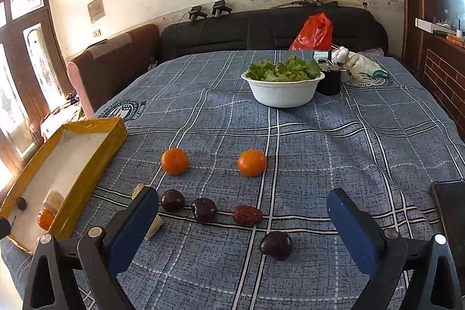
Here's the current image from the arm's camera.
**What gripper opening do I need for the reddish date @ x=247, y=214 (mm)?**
roughly 30 mm

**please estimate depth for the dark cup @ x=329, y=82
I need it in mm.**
roughly 369 mm

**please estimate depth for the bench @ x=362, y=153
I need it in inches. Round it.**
roughly 10 in

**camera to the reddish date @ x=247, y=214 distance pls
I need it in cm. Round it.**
roughly 19 cm

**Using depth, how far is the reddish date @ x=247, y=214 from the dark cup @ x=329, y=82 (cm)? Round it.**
roughly 30 cm

